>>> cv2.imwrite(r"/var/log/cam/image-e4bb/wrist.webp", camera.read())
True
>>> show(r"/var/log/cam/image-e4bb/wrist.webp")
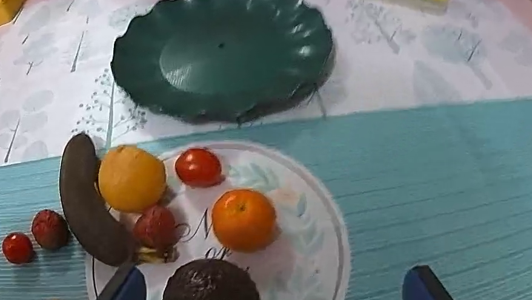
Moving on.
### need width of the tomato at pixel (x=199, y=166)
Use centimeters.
3.8

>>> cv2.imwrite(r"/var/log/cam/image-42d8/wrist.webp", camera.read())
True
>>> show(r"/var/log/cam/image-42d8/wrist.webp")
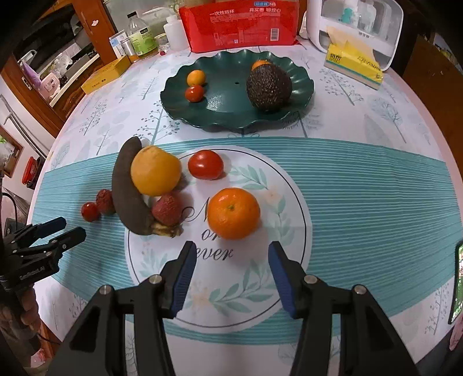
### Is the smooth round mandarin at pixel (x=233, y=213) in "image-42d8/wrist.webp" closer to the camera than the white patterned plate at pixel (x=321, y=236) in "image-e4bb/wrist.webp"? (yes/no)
Yes.

